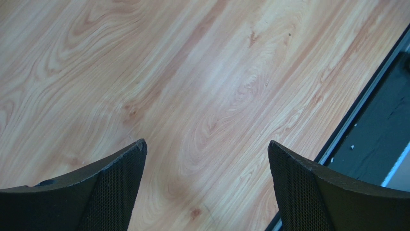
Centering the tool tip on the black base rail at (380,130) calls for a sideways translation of 0.303 meters to the right.
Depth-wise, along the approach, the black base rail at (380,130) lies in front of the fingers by 0.136 meters.
